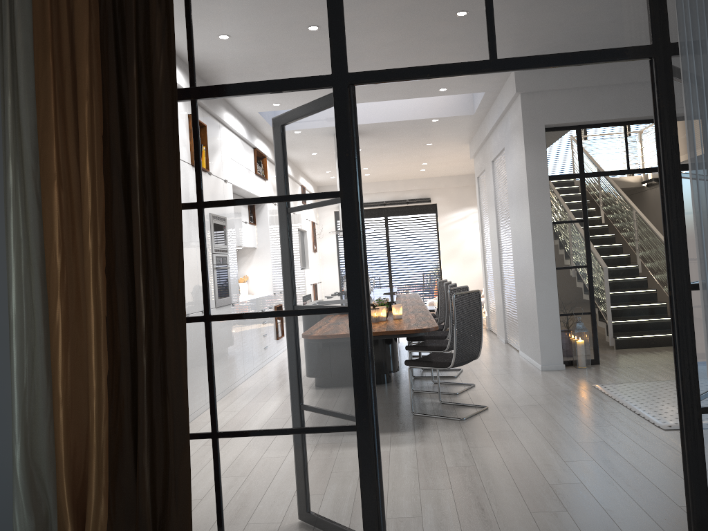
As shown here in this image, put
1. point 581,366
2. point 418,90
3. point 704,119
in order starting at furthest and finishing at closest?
point 418,90, point 581,366, point 704,119

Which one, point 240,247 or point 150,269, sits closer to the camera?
point 150,269

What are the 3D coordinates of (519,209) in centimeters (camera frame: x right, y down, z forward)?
(197, -47, 731)

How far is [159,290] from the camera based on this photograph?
96.2 inches

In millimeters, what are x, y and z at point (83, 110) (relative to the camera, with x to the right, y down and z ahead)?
(-1097, -561, 2484)

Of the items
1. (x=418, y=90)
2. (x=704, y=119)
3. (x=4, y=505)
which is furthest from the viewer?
(x=418, y=90)

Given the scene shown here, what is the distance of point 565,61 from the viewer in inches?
105

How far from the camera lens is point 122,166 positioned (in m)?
2.48

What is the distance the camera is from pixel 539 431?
4440 mm

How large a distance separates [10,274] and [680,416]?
2.85m

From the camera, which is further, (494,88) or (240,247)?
(494,88)

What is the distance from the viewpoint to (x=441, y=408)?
5.35 m

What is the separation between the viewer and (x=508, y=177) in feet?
25.8

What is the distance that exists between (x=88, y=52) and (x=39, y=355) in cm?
126

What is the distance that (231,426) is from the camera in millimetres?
2745

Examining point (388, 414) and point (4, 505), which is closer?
point (4, 505)

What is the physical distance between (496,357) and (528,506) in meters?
4.76

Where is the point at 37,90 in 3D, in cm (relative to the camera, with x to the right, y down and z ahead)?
(-131, -66, 253)

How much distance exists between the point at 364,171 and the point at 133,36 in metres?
11.0

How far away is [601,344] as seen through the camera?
8.28 meters

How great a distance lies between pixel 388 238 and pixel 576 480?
474 inches

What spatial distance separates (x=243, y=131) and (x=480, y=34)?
1140 mm

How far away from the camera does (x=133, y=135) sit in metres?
2.43
